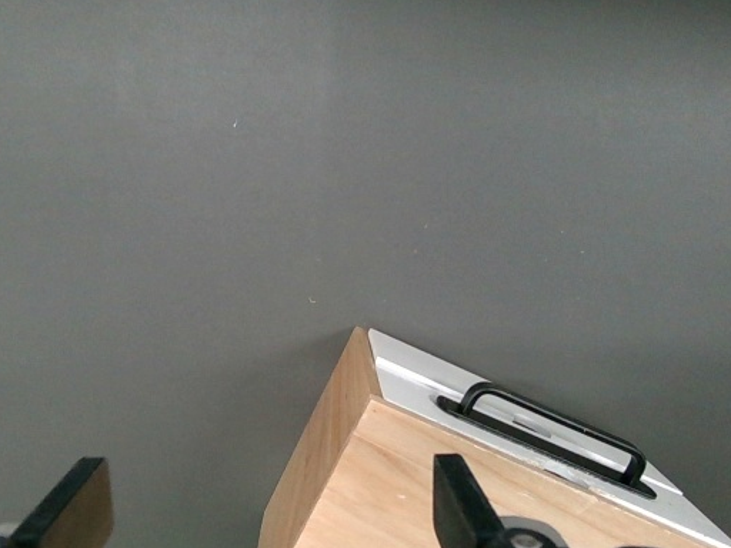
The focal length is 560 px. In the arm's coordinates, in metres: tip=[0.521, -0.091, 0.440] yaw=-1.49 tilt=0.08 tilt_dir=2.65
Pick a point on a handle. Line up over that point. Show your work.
Handle: at (480, 390)
Where the gripper would land: (316, 277)
Offset right in the picture ≈ 0.139 m
Offset up in the picture ≈ -0.074 m
Picture right, in the arm's axes = (cos(yaw), sin(yaw)) = (cos(-1.49), sin(-1.49)) = (0.081, -0.997)
Picture up, in the arm's axes = (-sin(yaw), cos(yaw)) = (0.997, 0.081)
Move = offset right × picture right + offset up × picture up = 0.139 × (0.081, -0.997) + (-0.074) × (0.997, 0.081) = (-0.063, -0.145) m
Goal = tip + move = (0.521, -0.091) + (-0.063, -0.145) = (0.458, -0.236) m
Distance to move = √((-0.063)² + (-0.145)²) = 0.158 m
Lined up already (within 0.02 m)? 0.158 ≥ 0.02, so no
